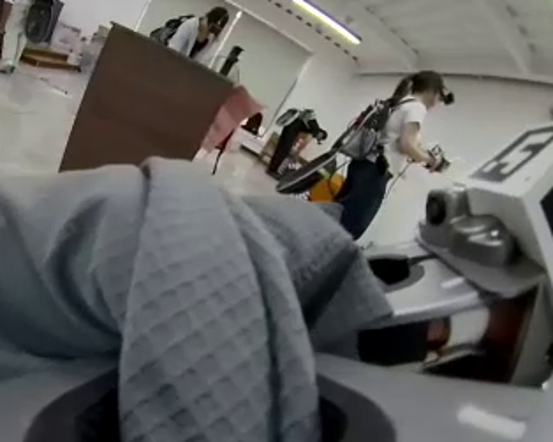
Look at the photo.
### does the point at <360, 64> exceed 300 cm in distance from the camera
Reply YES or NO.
YES.

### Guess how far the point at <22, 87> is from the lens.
Close to 148.7 cm.

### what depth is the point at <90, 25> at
Roughly 329.1 cm from the viewpoint.

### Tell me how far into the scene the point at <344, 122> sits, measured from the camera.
Close to 507.9 cm.

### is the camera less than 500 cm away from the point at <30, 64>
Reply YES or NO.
YES.

